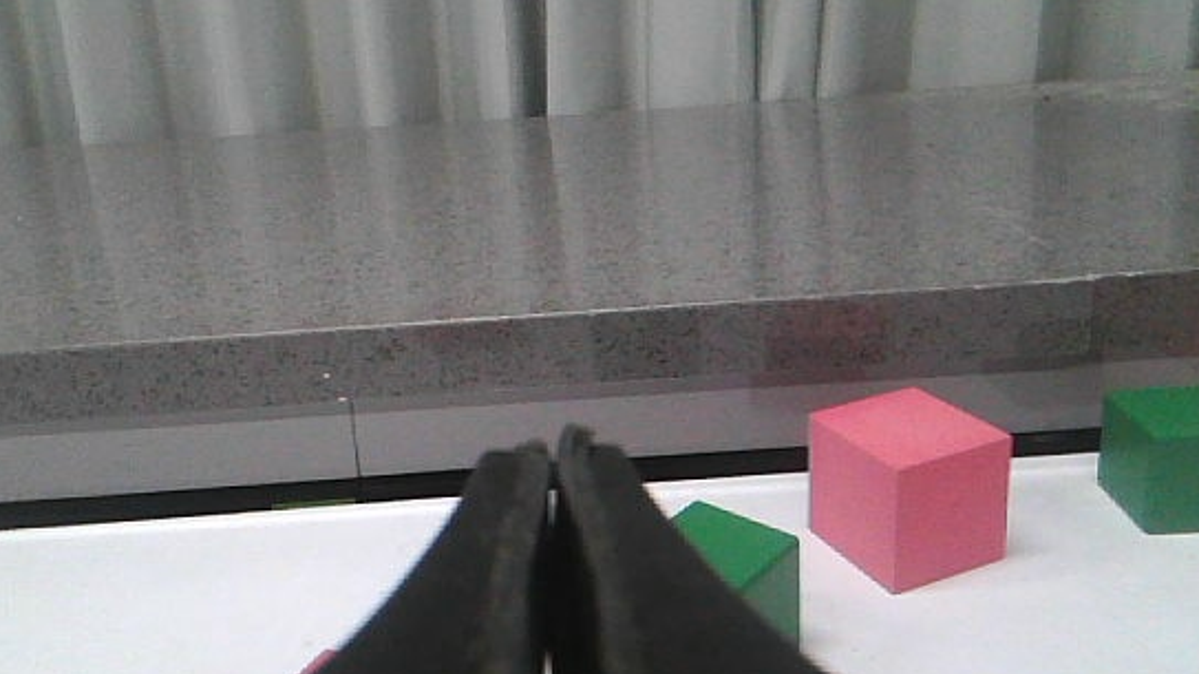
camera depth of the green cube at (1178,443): 46.8 cm
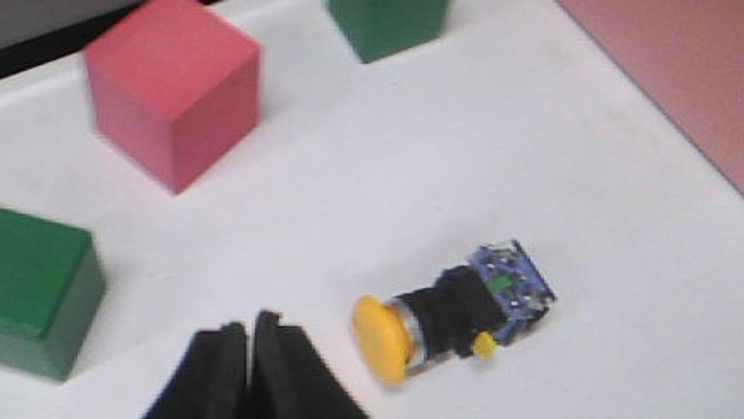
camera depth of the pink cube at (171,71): 36.7 cm
